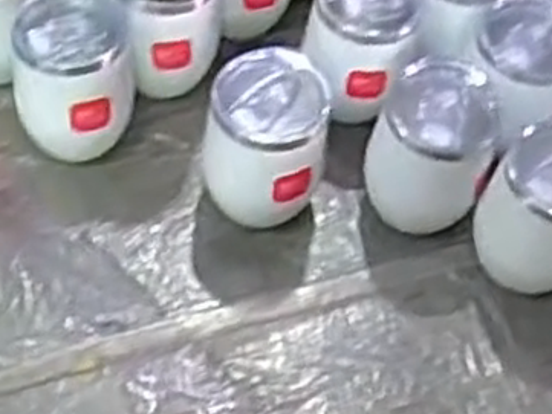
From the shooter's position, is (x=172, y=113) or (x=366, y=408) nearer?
(x=366, y=408)

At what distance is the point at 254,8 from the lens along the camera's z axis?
857 millimetres

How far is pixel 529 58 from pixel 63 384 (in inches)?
15.87

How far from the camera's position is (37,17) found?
2.446 feet

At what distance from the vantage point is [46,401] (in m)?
0.705

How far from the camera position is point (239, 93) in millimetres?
736

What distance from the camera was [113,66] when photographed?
75.9 centimetres

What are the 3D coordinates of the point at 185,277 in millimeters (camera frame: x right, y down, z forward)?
(-64, 49, 767)

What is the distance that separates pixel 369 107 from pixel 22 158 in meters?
0.265

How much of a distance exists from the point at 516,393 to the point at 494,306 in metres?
0.066

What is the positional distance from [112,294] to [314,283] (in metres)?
0.142

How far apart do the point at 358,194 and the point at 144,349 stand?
0.655ft

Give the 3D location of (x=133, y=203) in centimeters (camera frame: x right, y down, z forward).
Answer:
(-10.7, -0.3, 80.5)

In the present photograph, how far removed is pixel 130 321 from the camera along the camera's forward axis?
744 mm

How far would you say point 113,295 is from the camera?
756 millimetres

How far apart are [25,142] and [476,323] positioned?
36.0cm

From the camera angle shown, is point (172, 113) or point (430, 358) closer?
point (430, 358)

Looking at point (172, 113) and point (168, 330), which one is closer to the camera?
point (168, 330)

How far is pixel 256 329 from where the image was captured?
2.442 feet

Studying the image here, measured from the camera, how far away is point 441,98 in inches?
29.35

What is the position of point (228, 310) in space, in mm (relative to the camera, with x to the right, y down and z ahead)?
(-33, 71, 750)
